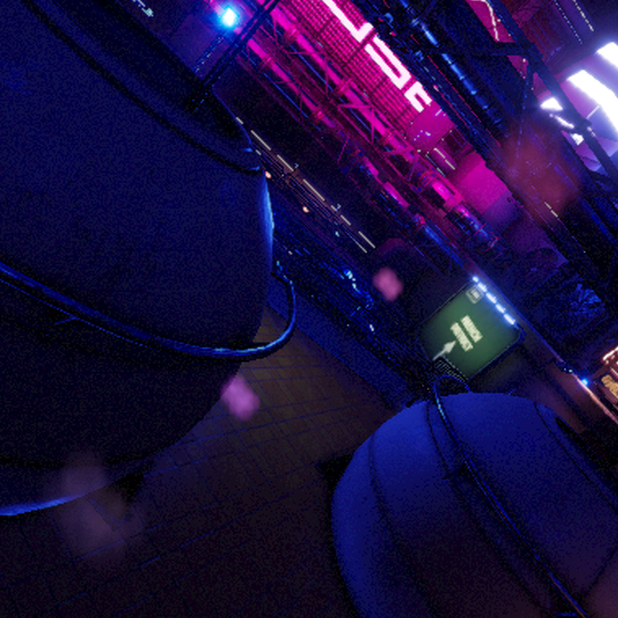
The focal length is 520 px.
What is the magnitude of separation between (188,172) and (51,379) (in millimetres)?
2488

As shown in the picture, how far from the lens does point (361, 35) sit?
38919 mm

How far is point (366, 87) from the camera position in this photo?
40540mm

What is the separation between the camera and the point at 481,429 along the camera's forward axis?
1054cm

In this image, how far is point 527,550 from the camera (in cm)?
834

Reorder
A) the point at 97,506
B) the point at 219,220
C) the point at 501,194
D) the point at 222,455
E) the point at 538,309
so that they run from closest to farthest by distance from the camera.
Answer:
the point at 219,220
the point at 97,506
the point at 222,455
the point at 538,309
the point at 501,194

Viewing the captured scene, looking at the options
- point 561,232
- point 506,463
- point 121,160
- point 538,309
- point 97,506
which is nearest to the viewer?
point 121,160

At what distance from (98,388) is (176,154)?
2.53 m

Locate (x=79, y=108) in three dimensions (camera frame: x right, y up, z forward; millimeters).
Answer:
(-2062, 1793, 4861)

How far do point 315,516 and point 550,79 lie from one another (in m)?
11.9

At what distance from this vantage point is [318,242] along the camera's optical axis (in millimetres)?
34206

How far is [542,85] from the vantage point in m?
41.9

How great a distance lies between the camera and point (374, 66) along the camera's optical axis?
39.9 meters

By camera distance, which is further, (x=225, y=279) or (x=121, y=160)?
(x=225, y=279)

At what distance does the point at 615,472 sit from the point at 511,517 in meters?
18.2

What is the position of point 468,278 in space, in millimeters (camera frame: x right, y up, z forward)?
(11114, 2061, 35901)

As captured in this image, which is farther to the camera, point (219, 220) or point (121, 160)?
point (219, 220)

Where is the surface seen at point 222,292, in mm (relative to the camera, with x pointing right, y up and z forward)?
(-1002, 175, 6171)

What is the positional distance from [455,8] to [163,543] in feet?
44.0

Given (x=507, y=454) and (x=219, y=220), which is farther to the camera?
(x=507, y=454)

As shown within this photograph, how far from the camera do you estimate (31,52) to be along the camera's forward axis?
4752 millimetres

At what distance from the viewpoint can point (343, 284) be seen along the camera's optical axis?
1438 inches

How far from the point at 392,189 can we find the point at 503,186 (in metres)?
11.2
